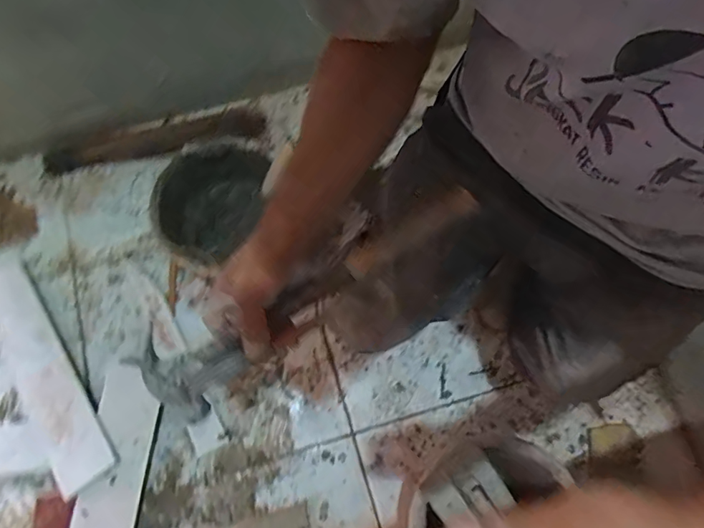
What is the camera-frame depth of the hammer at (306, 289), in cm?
45.3
